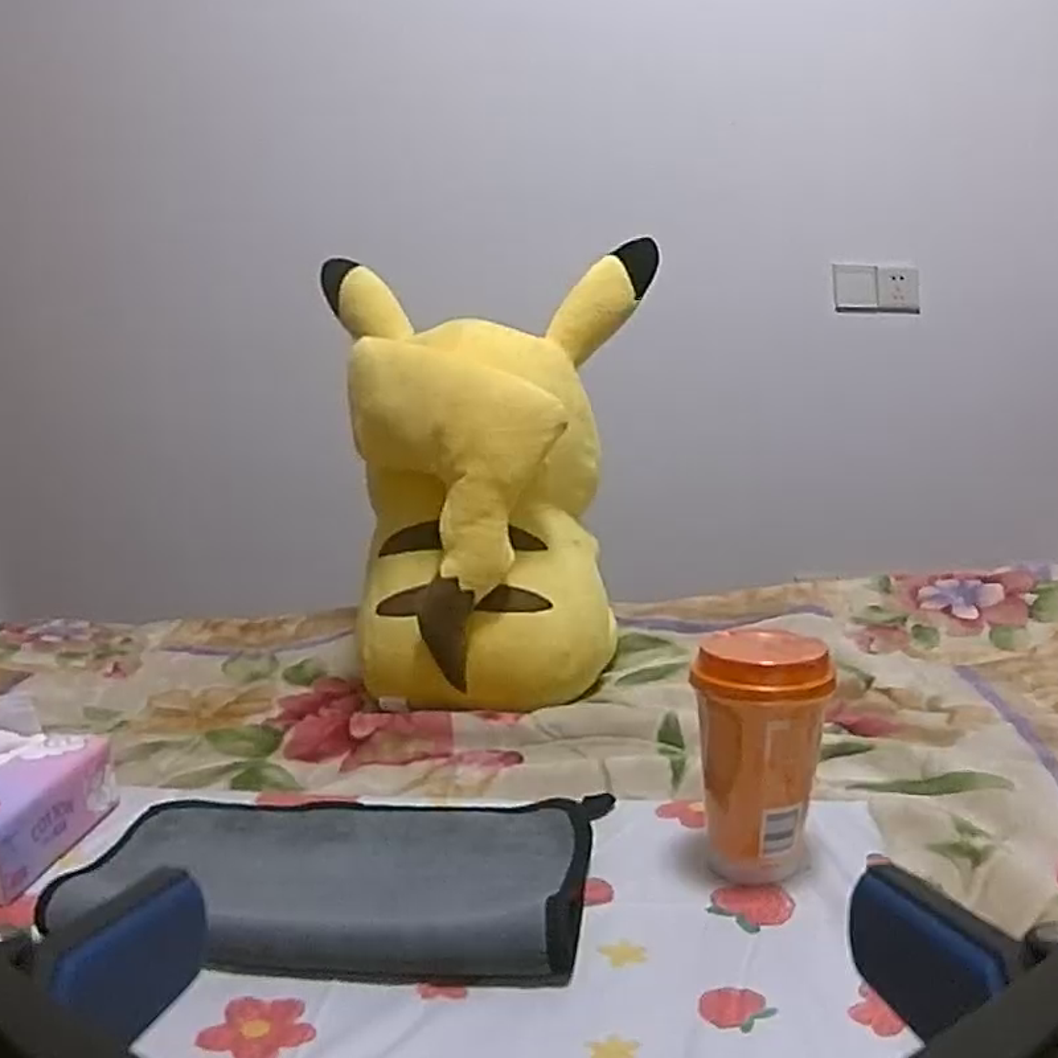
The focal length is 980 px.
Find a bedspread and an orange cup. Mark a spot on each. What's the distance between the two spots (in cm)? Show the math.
Bedspread: pixel (1001, 759), depth ≈ 70.5 cm
Orange cup: pixel (766, 688), depth ≈ 50.7 cm
Difference across the image ≈ 25.3 cm
Depth difference = 70.5 − 50.7 = 19.8 cm
Total distance = √(difference across the image² + depth difference²) = √(25.3² + 19.8²) = 32.1 cm
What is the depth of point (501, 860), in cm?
56.7
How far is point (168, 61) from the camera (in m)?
1.658
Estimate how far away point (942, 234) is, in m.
1.654
